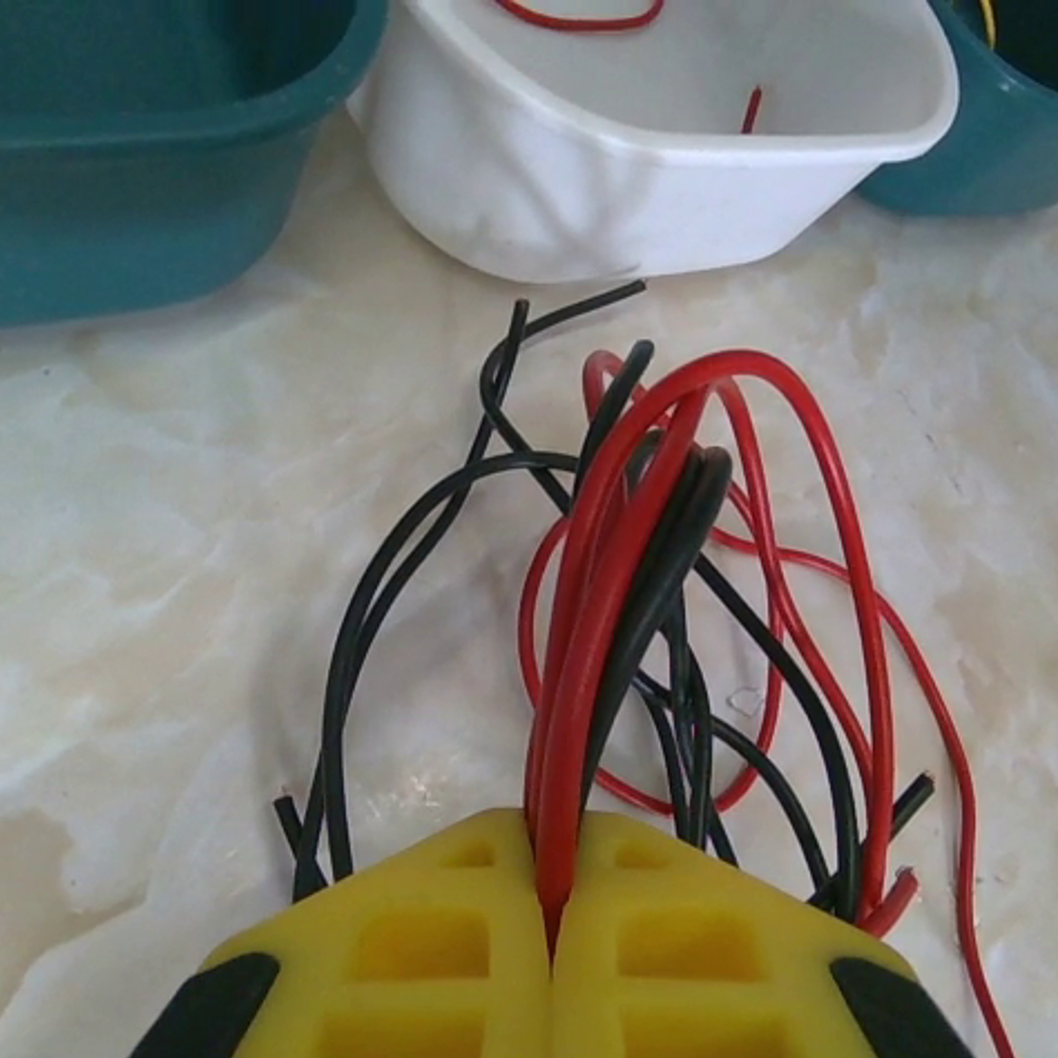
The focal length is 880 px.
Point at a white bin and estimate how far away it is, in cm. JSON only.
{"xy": [556, 157], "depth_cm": 17.6}
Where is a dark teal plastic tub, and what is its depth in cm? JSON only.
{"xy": [61, 157], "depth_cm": 12.3}
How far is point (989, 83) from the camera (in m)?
0.250
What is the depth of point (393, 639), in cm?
18.3
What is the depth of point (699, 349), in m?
0.250
